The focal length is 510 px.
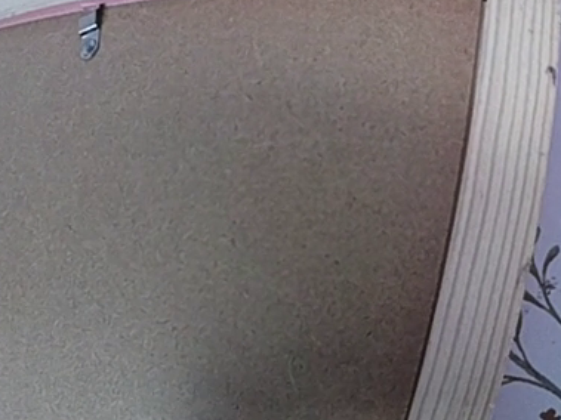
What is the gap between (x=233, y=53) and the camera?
0.122 metres

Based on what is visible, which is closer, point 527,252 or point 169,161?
point 527,252

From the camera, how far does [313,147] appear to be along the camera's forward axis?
10.9cm

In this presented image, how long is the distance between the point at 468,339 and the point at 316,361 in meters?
0.033

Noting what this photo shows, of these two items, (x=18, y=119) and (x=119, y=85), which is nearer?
(x=119, y=85)

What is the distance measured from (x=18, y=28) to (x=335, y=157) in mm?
142

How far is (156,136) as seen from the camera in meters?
0.129

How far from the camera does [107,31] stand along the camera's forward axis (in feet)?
0.472

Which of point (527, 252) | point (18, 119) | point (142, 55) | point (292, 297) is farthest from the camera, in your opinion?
point (18, 119)

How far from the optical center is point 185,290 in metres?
0.119

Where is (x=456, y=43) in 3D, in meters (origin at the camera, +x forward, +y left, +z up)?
(0.098, -0.036, 0.035)

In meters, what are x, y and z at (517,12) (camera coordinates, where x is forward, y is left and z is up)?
(0.089, -0.047, 0.041)

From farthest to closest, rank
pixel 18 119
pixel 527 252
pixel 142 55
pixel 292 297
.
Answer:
1. pixel 18 119
2. pixel 142 55
3. pixel 292 297
4. pixel 527 252

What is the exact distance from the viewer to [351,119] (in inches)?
4.18

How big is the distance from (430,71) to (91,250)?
0.099 meters

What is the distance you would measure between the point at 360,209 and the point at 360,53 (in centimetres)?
3.5

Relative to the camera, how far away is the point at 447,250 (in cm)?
9.4

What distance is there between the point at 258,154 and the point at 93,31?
3.03 inches

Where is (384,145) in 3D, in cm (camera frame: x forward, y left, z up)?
(10.3, -2.1, 1.3)

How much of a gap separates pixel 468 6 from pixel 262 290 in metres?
0.077

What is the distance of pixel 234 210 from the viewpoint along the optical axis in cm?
11.6

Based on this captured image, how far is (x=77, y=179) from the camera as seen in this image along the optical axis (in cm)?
14.0

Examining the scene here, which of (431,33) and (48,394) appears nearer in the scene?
(431,33)
